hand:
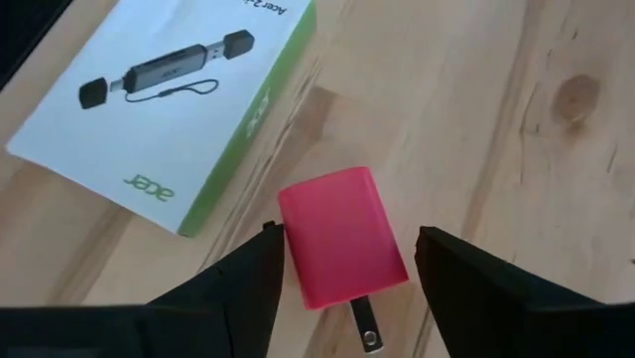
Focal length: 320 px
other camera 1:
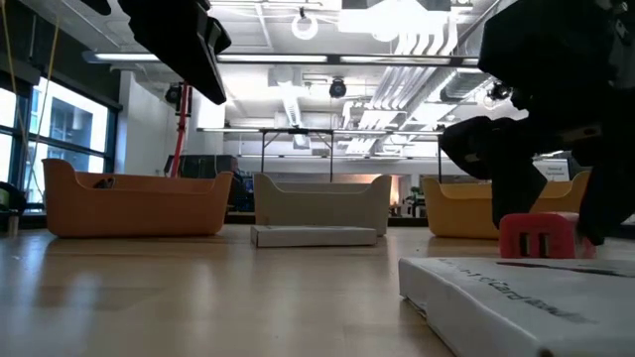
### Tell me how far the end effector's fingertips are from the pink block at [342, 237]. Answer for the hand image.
Roughly 1.1 cm

